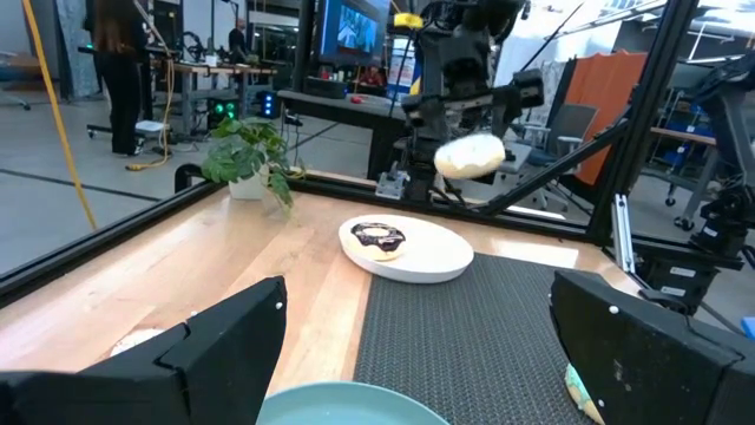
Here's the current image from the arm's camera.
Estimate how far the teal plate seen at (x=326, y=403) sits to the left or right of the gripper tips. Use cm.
Looks like 5.1 cm left.

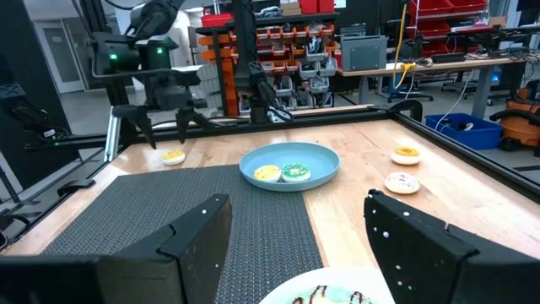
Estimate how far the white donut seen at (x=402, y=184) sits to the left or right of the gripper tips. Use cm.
Looks like 18.2 cm right.

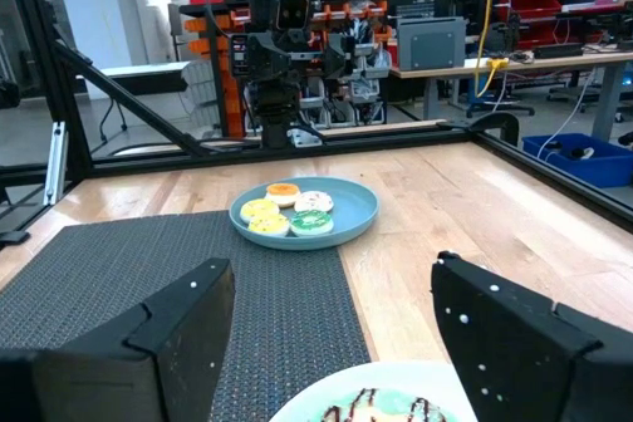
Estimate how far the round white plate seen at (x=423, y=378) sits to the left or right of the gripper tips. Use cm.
Looks like 6.8 cm right.

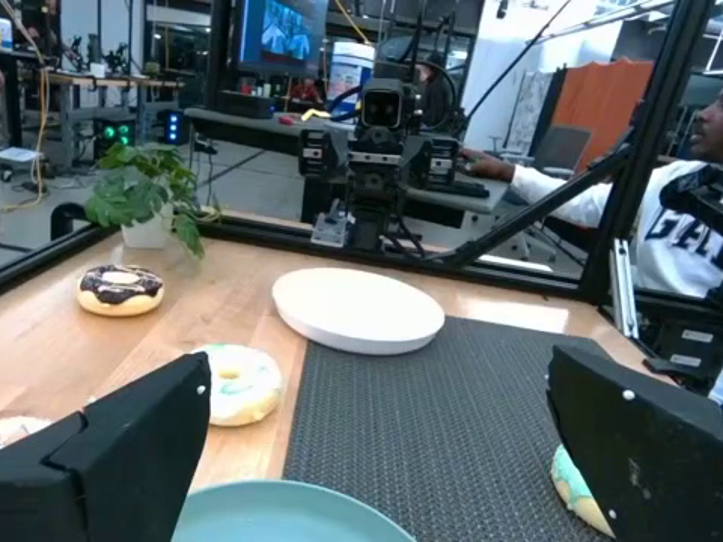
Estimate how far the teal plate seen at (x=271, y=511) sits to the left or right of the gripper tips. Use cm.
Looks like 4.5 cm left.

